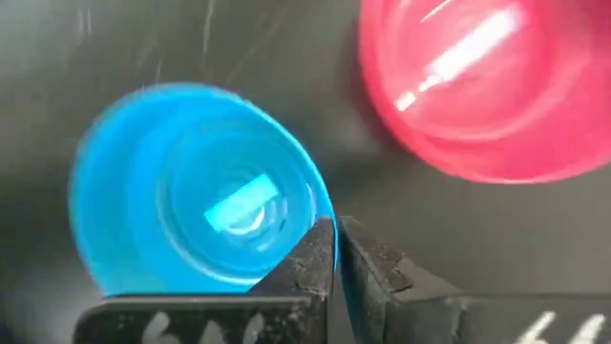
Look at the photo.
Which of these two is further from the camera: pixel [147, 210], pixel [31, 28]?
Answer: pixel [31, 28]
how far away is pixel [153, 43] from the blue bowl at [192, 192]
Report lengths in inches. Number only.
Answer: 3.7
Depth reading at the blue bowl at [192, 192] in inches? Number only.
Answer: 6.6
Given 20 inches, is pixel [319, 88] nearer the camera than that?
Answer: yep
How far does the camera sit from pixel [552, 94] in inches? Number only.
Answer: 6.4
